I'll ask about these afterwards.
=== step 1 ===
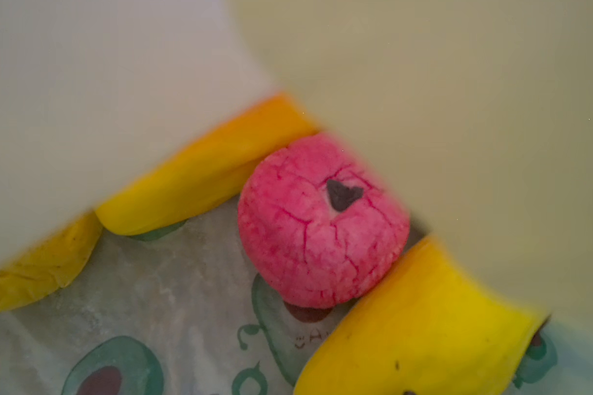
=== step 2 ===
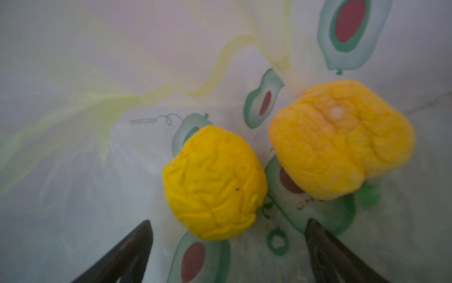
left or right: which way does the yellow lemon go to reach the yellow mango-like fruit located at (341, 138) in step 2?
right
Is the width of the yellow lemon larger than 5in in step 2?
no
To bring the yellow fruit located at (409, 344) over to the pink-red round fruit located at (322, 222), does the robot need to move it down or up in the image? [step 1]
up
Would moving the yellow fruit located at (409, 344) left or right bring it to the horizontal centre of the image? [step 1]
left
